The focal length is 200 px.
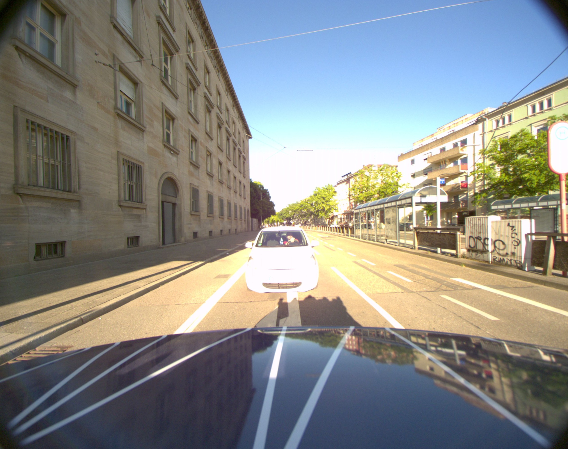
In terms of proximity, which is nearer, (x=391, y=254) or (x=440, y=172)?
(x=391, y=254)

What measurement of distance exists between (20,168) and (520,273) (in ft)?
45.8

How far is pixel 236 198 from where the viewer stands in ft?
97.4

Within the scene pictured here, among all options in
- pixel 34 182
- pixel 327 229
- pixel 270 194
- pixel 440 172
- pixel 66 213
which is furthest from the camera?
pixel 270 194

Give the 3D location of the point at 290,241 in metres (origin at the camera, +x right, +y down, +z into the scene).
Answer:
(0.15, 0.43, 5.96)

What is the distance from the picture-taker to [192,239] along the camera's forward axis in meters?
15.7

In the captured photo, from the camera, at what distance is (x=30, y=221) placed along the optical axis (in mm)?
5823

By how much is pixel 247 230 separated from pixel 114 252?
29083 mm

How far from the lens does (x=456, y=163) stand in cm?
3266

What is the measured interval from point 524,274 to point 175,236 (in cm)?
1652

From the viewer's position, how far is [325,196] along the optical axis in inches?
2511

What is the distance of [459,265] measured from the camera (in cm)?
657

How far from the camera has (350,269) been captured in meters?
6.94

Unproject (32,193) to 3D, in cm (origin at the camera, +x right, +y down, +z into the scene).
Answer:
(-732, -96, 577)

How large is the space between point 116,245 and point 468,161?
42.3 metres

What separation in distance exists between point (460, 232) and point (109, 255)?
13.4 metres

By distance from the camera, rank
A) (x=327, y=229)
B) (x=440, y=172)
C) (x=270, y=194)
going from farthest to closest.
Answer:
(x=270, y=194)
(x=440, y=172)
(x=327, y=229)

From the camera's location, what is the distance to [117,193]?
8829 millimetres

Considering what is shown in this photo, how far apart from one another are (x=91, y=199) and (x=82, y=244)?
5.64 ft

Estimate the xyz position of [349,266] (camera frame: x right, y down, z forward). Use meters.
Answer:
(2.45, 1.50, 7.60)

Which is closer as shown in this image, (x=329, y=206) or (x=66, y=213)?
(x=66, y=213)

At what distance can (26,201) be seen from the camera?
18.8 ft

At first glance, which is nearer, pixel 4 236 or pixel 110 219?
pixel 4 236
